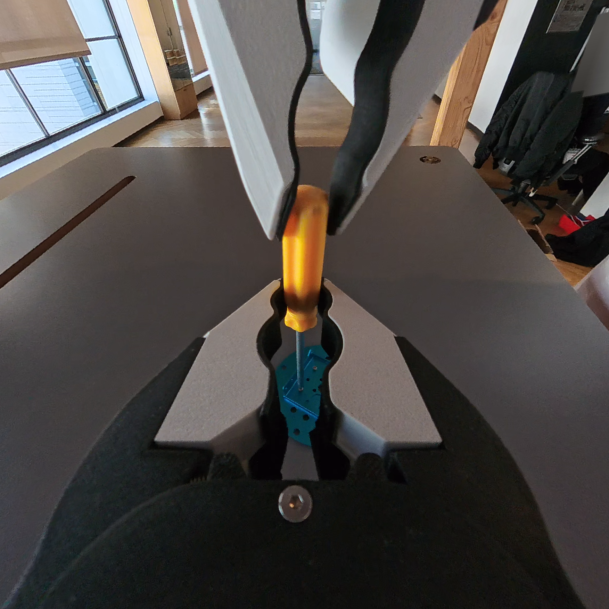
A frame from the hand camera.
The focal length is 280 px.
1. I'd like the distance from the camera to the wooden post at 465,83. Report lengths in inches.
75.5 in
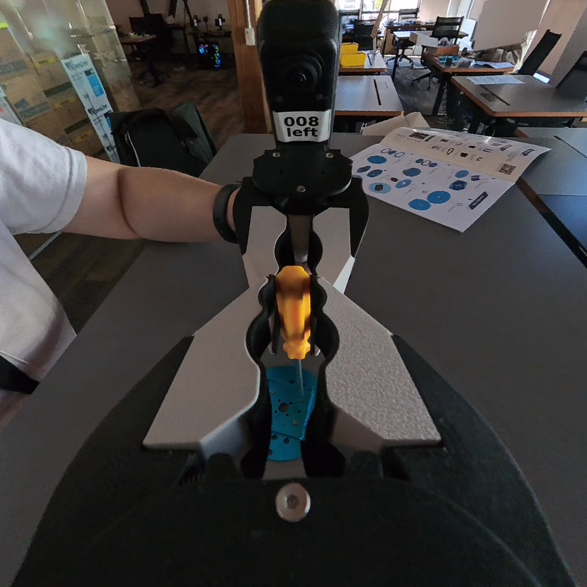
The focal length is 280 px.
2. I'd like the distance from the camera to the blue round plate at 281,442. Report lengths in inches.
8.6 in
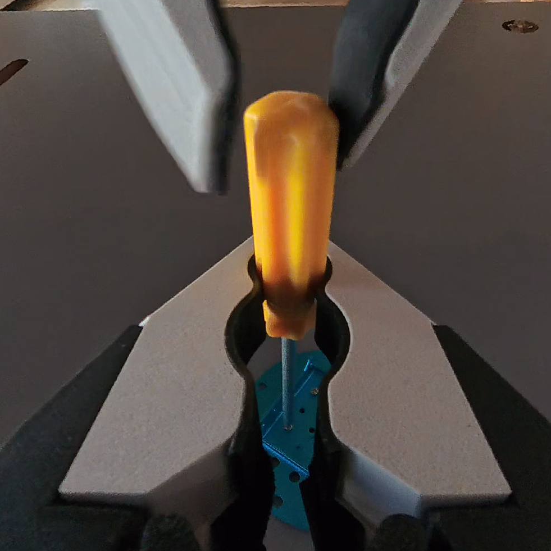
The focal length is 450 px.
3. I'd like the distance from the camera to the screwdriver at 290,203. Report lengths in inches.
3.5 in
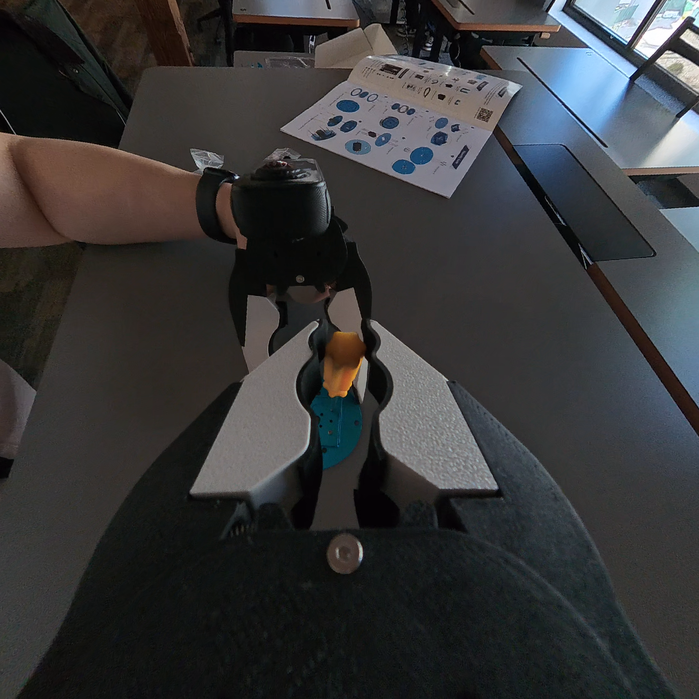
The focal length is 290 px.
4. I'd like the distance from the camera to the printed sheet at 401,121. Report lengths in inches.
19.4 in
